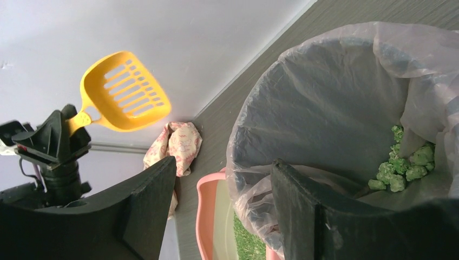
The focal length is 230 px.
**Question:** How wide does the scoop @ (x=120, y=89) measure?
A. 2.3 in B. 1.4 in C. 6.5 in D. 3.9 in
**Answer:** D

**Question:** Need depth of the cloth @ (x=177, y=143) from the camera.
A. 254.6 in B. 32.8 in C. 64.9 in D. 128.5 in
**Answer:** B

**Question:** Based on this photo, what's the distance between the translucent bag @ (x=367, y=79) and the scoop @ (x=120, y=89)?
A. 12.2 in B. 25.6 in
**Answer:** A

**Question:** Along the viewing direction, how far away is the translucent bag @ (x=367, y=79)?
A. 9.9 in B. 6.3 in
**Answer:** A

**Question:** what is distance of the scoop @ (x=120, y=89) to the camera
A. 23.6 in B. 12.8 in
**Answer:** B

